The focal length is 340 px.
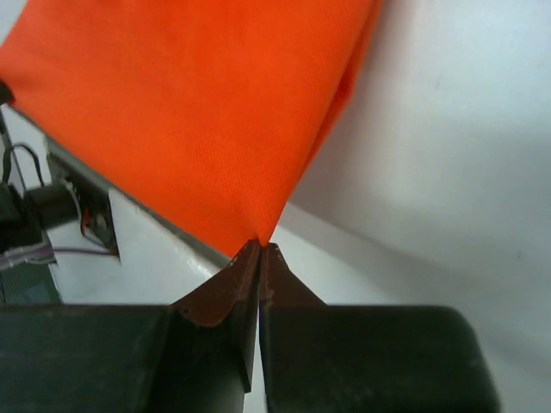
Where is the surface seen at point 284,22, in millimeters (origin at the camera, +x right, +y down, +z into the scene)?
(4, -87, 154)

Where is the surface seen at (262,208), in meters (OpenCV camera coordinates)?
(-0.006, -0.001, 0.154)

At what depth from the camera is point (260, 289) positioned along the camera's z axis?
93mm

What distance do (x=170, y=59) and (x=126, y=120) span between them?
0.048 meters

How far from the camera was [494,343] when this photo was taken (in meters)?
0.168

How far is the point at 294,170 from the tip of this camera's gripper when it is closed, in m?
0.038

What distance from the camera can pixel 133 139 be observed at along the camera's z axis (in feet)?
0.680

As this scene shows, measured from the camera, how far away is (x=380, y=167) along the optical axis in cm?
17.4

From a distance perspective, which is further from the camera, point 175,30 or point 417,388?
point 175,30

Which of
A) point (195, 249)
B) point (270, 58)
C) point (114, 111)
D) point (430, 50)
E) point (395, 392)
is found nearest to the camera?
point (395, 392)

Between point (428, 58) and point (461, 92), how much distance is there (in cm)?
2.0

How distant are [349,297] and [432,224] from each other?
0.079m

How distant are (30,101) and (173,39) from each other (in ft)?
0.453

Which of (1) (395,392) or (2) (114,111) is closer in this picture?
(1) (395,392)

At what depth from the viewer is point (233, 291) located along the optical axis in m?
0.089

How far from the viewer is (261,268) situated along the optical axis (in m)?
0.110

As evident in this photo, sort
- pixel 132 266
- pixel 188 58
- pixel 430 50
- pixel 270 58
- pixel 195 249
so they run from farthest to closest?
pixel 132 266
pixel 195 249
pixel 188 58
pixel 270 58
pixel 430 50

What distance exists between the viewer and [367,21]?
14.3cm

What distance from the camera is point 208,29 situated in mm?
182

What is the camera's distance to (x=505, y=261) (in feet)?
0.495

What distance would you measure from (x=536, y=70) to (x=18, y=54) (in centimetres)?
32.6

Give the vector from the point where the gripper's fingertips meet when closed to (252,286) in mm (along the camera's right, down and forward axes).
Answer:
(0, 5, -54)

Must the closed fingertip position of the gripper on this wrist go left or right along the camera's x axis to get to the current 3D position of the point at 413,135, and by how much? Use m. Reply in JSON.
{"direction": "right", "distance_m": 0.071}

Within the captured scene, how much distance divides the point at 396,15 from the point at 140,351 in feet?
0.533

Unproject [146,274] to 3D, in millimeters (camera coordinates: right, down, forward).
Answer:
(-170, 82, 443)

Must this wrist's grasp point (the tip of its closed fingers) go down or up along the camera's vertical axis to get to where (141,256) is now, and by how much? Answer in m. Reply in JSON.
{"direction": "down", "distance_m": 0.042}

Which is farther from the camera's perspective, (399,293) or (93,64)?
(93,64)
